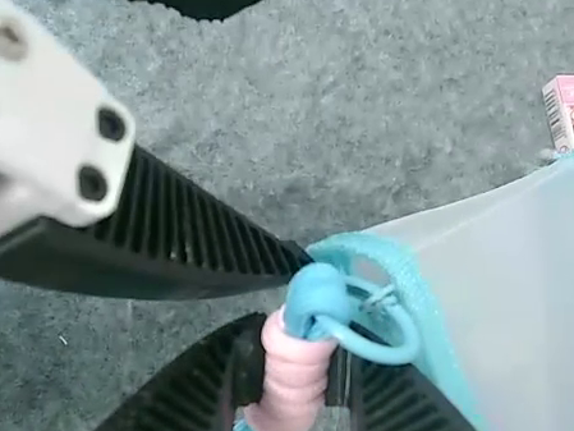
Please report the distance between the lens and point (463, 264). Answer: approximately 27.6 cm
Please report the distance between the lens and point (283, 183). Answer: approximately 28.7 cm
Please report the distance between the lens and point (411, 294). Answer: approximately 12.6 cm
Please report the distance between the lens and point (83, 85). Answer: approximately 8.6 cm
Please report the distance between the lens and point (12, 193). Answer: approximately 8.1 cm
